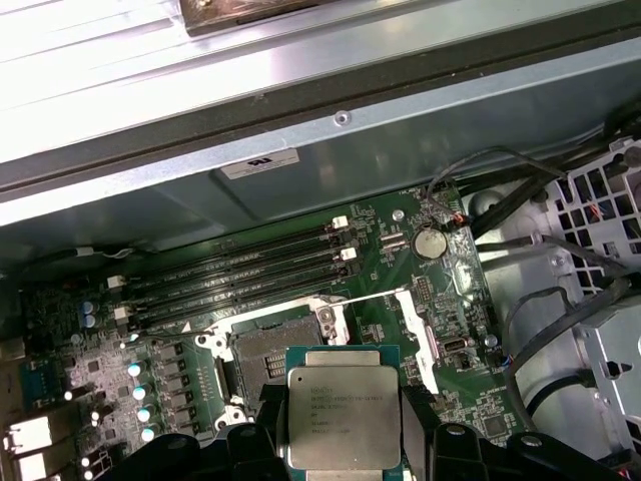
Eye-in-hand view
Q1. What's the distance from my viewpoint to the spot at pixel (576, 238)? Give it in cm. Digits only.
A1. 25.4

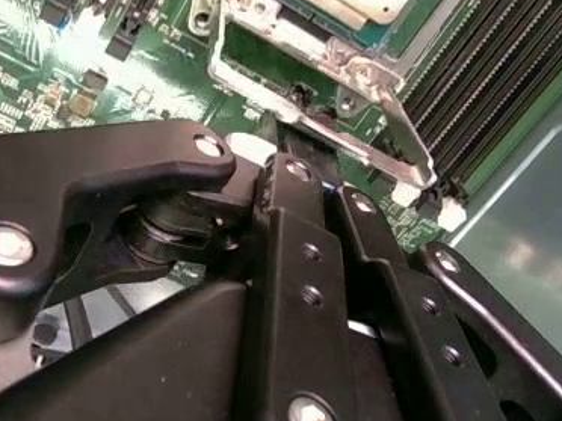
Q2. What's the distance from my viewpoint to the spot at pixel (550, 216)? Give it in cm. Digits only.
A2. 19.4

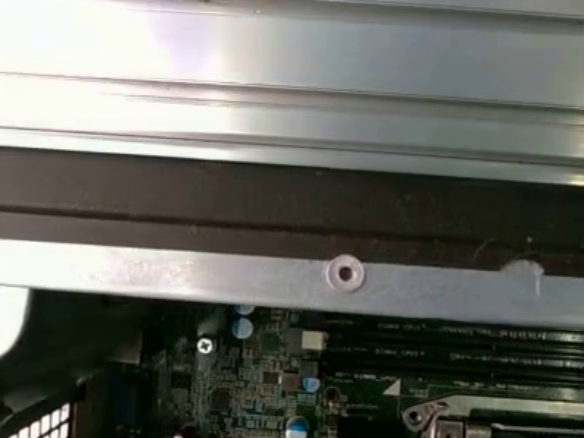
Q3. What's the distance from my viewpoint to the spot at pixel (311, 315)? Give it in cm. Digits only.
A3. 20.8

